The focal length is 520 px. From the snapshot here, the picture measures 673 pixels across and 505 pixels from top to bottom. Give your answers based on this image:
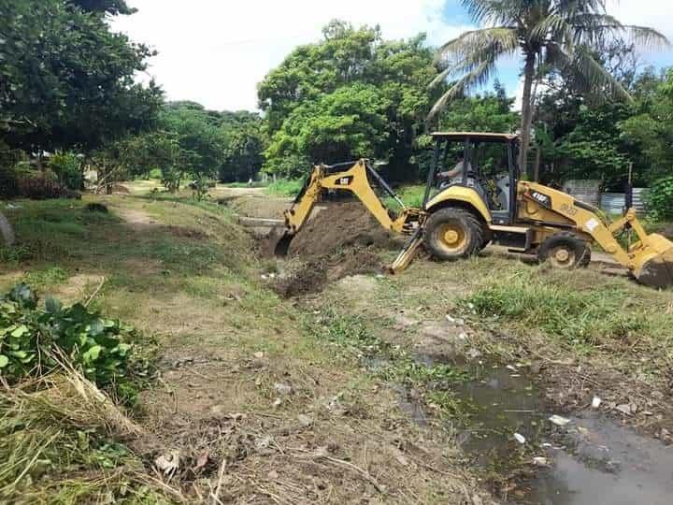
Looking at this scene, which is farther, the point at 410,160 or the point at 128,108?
the point at 410,160

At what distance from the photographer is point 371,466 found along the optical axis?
11.8 feet

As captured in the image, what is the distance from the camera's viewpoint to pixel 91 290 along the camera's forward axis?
6852 mm

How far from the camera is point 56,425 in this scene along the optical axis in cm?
320

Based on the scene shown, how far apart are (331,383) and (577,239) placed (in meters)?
6.37

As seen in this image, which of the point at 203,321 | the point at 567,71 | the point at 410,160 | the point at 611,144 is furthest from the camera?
the point at 410,160

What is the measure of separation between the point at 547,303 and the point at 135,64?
375 inches

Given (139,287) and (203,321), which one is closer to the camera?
(203,321)

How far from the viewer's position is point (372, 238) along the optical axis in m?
12.3

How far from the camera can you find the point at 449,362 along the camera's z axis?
20.5ft

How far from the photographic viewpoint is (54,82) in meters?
9.00

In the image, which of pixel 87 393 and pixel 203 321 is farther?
pixel 203 321

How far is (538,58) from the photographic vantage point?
682 inches

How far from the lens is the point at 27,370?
370 centimetres

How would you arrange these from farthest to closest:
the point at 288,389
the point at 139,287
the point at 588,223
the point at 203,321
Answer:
the point at 588,223 → the point at 139,287 → the point at 203,321 → the point at 288,389

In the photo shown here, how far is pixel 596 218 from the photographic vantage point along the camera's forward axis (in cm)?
955

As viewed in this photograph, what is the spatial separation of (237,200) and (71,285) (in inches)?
862

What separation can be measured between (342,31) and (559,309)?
27.6m

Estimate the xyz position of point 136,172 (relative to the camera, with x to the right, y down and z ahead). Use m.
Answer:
(-9.73, -3.90, 25.59)

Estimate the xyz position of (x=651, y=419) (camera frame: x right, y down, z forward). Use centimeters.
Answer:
(294, 155, 489)

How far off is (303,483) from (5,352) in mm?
2322

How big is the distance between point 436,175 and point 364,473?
26.7ft

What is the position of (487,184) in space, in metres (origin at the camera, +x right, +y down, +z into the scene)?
(3.02, -1.36, 10.52)
